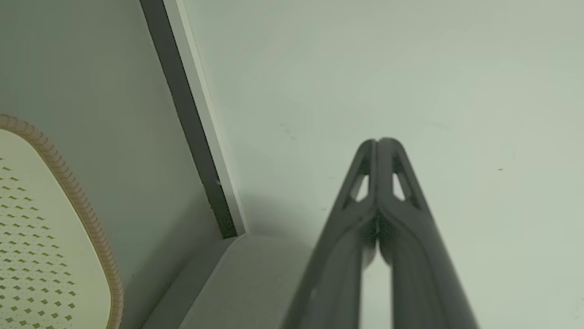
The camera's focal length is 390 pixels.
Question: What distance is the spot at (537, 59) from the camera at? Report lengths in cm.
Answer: 42.6 cm, roughly.

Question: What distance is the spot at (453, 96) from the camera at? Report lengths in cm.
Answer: 49.8 cm, roughly.

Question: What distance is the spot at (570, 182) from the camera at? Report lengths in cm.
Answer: 49.7 cm, roughly.

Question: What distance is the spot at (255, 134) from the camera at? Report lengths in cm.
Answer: 68.0 cm, roughly.

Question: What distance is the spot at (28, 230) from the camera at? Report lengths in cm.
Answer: 45.8 cm, roughly.

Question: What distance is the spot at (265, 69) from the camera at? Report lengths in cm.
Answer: 60.4 cm, roughly.

